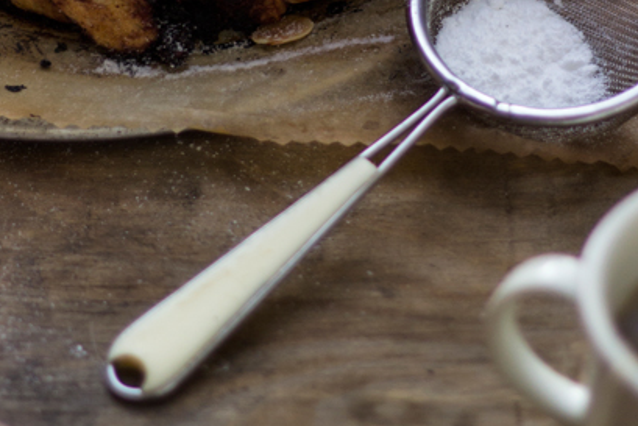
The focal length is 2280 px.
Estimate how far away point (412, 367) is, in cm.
50.9
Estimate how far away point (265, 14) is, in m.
0.571
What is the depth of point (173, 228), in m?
0.536
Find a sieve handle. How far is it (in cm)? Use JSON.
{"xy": [247, 272], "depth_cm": 50.6}
